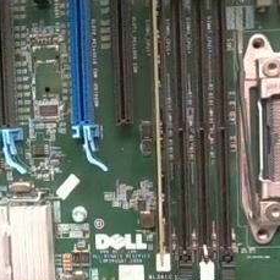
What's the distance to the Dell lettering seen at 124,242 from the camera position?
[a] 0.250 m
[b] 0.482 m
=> [a]
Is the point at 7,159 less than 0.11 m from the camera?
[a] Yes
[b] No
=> [b]
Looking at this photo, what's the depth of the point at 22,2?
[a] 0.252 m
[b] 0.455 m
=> [a]
